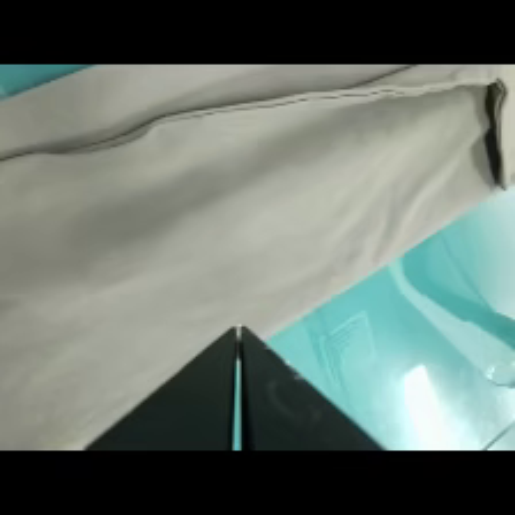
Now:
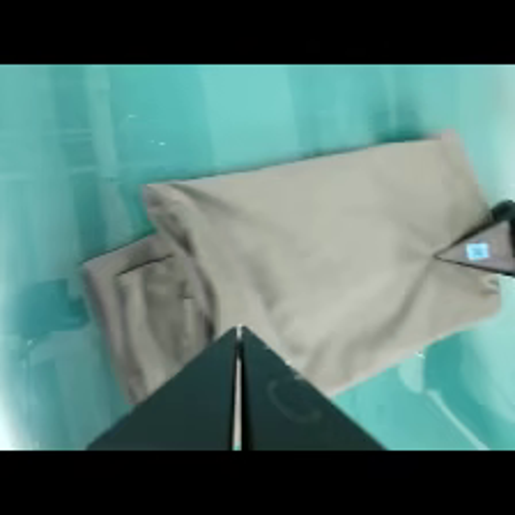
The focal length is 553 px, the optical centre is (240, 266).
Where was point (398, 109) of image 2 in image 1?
out of view
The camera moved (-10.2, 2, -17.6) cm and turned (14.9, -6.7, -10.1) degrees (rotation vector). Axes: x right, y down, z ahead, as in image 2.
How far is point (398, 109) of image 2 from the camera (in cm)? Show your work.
Match in image 1: out of view, so can't triangulate
Estimated depth ≈ 51.3 cm
